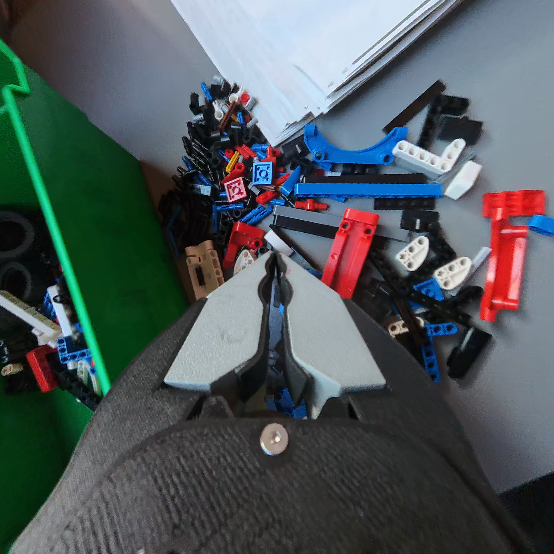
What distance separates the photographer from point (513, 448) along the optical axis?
157mm

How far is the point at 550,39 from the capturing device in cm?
15.3

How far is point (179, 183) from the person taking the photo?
0.201 metres

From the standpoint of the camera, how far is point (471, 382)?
0.162m

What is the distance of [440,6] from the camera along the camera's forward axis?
0.148m

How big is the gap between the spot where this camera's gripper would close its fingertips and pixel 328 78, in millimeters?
127

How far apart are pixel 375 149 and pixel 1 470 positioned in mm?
393

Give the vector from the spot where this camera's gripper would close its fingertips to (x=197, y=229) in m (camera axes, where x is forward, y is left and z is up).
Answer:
(0.047, 0.068, 0.026)

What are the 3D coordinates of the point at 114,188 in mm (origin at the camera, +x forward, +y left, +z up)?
(160, 112, 61)

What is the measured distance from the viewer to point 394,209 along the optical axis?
0.559 ft

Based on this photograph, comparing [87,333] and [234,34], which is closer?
[87,333]

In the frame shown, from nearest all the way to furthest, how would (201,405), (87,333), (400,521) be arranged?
(400,521) < (201,405) < (87,333)

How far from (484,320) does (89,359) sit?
0.318 metres

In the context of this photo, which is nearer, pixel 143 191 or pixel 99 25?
pixel 143 191

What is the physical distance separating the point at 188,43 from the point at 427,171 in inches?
9.04

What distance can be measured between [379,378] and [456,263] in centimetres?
13.5

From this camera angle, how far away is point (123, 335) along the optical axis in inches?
4.67

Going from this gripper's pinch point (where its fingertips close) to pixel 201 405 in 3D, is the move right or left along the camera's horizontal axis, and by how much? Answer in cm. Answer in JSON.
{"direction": "left", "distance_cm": 1.9}

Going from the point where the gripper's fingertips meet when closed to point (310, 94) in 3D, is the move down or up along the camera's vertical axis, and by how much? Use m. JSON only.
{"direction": "up", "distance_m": 0.119}

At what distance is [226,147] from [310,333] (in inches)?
6.98

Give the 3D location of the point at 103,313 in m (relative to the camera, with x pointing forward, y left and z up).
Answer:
(0.111, 0.083, -0.017)

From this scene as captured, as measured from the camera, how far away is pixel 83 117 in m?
0.157

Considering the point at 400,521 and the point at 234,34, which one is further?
the point at 234,34

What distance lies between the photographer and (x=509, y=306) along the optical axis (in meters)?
0.151

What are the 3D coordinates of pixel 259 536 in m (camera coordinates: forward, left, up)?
(0.038, 0.003, -0.043)

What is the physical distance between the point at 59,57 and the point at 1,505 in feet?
1.323

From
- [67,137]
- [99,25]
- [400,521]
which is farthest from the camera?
[99,25]
